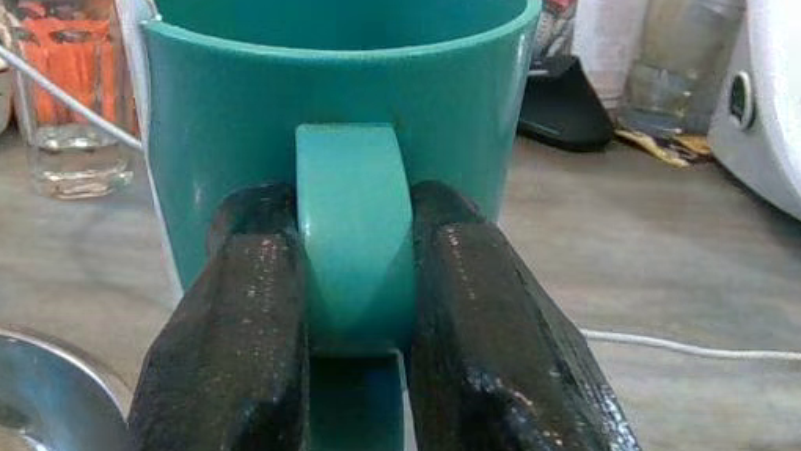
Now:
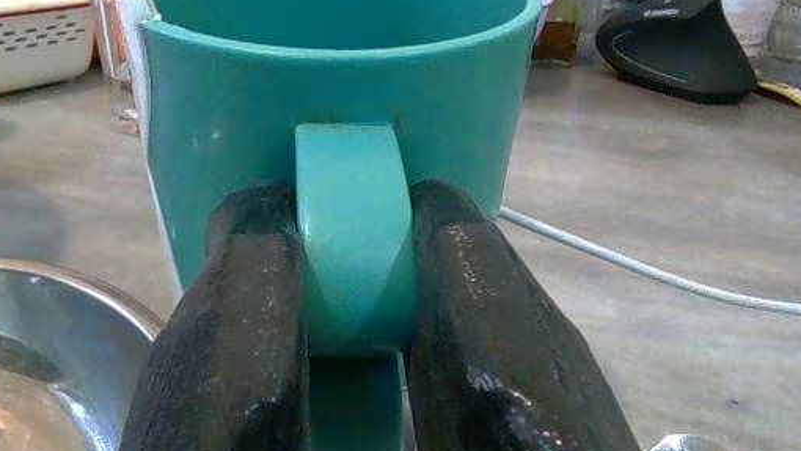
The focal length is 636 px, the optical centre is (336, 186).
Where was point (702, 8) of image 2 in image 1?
[566, 70]
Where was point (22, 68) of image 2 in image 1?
out of view
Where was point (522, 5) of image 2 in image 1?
on the gripper
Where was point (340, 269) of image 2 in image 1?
moved
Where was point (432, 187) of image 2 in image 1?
on the gripper
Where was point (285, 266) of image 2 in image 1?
on the gripper
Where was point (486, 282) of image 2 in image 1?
on the gripper
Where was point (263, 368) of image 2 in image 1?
on the gripper
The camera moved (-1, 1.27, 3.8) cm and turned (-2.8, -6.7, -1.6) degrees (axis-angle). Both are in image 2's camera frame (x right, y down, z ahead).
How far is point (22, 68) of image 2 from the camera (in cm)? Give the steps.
Match in image 1: out of view, so can't triangulate
Depth ≈ 40.9 cm
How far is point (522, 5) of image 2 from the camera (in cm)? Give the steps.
Match in image 1: it moves with the camera, so can't triangulate
Depth ≈ 12.9 cm
